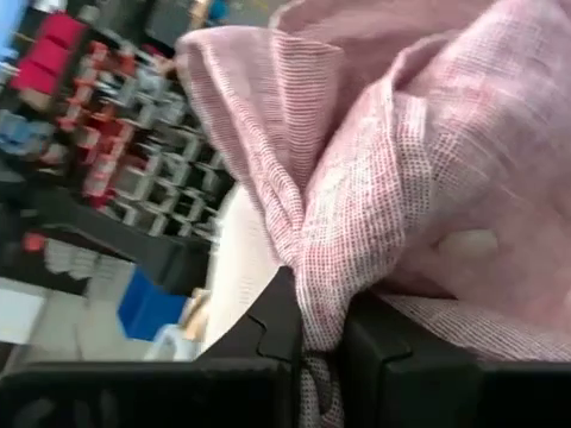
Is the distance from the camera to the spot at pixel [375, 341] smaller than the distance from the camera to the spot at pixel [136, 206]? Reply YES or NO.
YES
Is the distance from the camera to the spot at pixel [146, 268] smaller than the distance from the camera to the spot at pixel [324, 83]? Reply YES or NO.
NO
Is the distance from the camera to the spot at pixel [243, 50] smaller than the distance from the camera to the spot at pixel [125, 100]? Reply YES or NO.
YES
